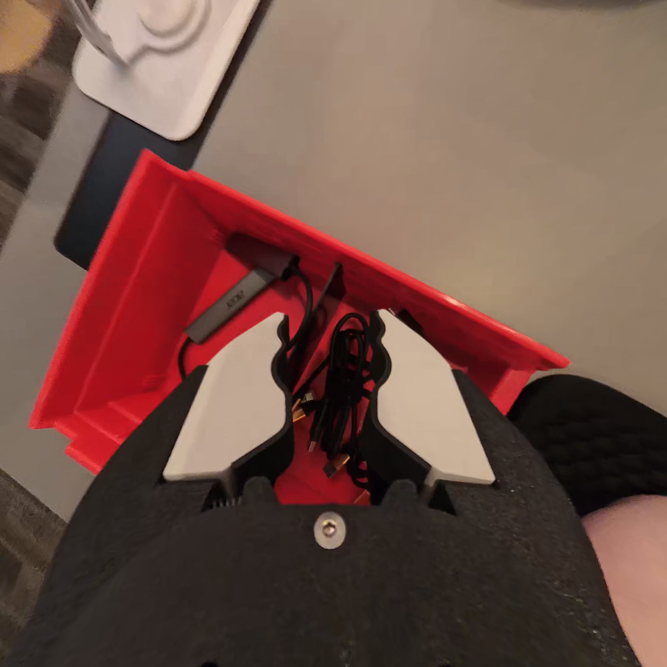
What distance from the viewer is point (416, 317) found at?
0.21 m

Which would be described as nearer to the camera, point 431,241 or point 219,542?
point 219,542

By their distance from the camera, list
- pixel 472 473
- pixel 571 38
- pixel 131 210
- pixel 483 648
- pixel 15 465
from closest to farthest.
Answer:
1. pixel 483 648
2. pixel 472 473
3. pixel 131 210
4. pixel 571 38
5. pixel 15 465

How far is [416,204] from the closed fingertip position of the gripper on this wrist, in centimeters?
16.8

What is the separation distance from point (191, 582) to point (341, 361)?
0.635 feet

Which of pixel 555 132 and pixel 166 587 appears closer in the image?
pixel 166 587

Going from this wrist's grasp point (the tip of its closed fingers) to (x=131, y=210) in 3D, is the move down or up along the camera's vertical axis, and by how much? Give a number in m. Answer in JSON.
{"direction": "up", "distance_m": 0.074}

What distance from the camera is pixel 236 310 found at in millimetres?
269

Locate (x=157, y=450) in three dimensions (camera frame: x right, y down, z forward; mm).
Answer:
(-41, 28, 66)

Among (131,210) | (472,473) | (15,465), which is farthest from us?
(15,465)

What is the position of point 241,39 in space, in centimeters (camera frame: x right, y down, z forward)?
(-9.0, -28.8, 27.5)

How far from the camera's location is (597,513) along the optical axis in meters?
0.21

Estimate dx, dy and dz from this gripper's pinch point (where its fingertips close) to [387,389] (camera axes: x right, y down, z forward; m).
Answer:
(0.017, 0.025, -0.060)

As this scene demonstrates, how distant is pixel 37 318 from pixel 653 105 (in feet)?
2.04

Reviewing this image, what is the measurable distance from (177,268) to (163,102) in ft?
0.61

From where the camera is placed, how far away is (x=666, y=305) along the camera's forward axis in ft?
0.72

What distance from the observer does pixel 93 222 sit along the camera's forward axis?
308mm

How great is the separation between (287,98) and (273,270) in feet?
0.61

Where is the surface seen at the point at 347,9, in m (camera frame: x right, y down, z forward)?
(0.013, -0.296, 0.255)

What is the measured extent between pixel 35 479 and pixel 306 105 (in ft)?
1.69

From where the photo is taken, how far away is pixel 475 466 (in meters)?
0.06

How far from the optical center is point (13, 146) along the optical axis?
4.012 feet

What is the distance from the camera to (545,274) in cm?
23.3

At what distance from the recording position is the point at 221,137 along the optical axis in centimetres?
28.0

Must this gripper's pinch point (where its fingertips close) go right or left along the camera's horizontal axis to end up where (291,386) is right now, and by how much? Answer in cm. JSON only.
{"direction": "left", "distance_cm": 3.6}

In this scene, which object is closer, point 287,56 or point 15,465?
point 287,56

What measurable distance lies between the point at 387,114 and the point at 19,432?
536 millimetres
